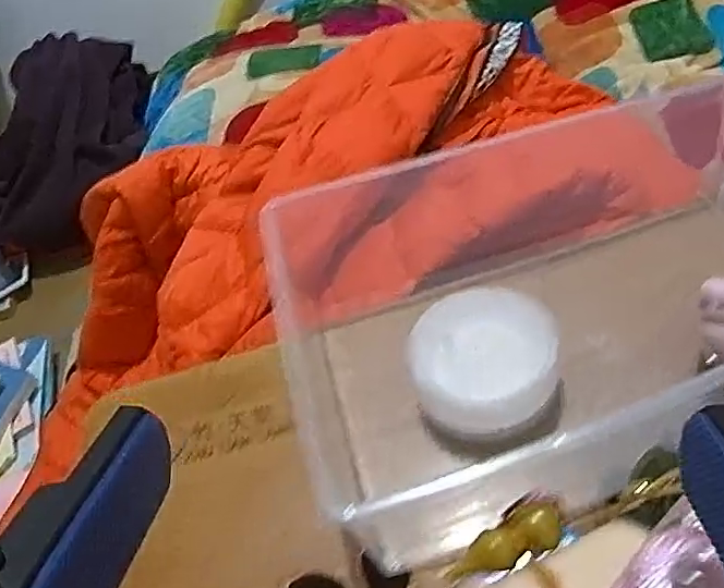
Input: Please report the distance between the lens and the surface at <13, 288>.
Output: 935 millimetres
Input: So how far away from us is the surface at <285, 390> in this picture?
Output: 321 millimetres
Input: Say which is more distant from the camera: the surface at <572, 303> or the surface at <272, 271>.
Output: The surface at <572, 303>
Input: How far away from the viewer does the surface at <435, 571> sit?
Output: 248 millimetres
Input: As seen in the photo, which lies farther from the camera: the surface at <527, 0> or the surface at <538, 407>?
Output: The surface at <527, 0>
Input: Say how far the surface at <435, 571> is from the surface at <13, 288>.
Output: 897 millimetres
